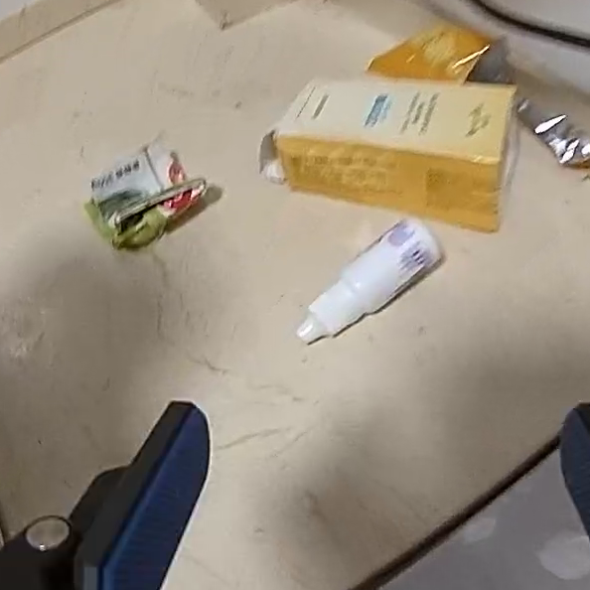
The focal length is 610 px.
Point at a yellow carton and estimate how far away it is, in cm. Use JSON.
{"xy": [407, 146], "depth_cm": 28.5}
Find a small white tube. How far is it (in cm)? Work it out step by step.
Position in the image: (407, 249)
Edges: (299, 336), (430, 233)
Apparent size = √((430 − 299)² + (336 − 233)²) = 167 px
Real size ≈ 7.4 cm
Depth = focal length × real size / apparent size = 610 × 7.4 / 167 = 27.0 cm
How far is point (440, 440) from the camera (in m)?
0.235
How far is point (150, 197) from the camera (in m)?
0.308
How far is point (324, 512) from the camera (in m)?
0.219
